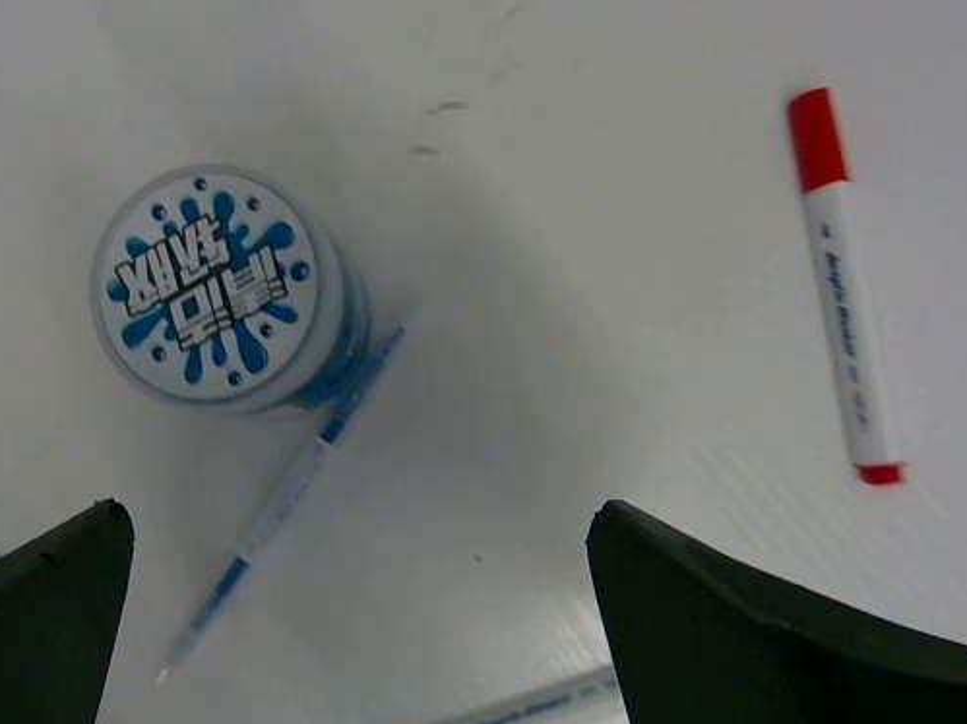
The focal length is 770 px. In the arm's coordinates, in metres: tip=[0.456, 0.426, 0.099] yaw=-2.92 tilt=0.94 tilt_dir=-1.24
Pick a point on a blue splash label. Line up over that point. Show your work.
Blue splash label: at (208, 268)
Spot straight below the gripper: (408, 496)
Offset right in the image ≈ -0.045 m
Offset up in the image ≈ 0.061 m
Image right, in the arm's axes = (cos(yaw), sin(yaw)) = (cos(-2.92), sin(-2.92)) = (-0.976, -0.220)
Image up, in the arm's axes = (-sin(yaw), cos(yaw)) = (0.220, -0.976)
Move = offset right × image right + offset up × image up = -0.045 × (-0.976, -0.220) + 0.061 × (0.220, -0.976) = (0.057, -0.050) m
Goal = tip + move = (0.456, 0.426) + (0.057, -0.050) = (0.513, 0.376) m
Length of the move = √(0.057² + (-0.050)²) = 0.076 m
Already lined up (within 0.02 m)? 0.076 ≥ 0.02, so no
